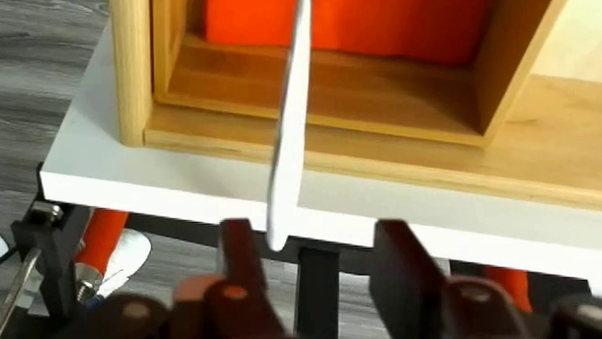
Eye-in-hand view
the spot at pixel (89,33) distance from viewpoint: 48.6in
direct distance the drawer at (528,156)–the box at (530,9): 2.8in
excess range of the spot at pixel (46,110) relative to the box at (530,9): 42.5in
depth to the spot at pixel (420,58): 13.7in
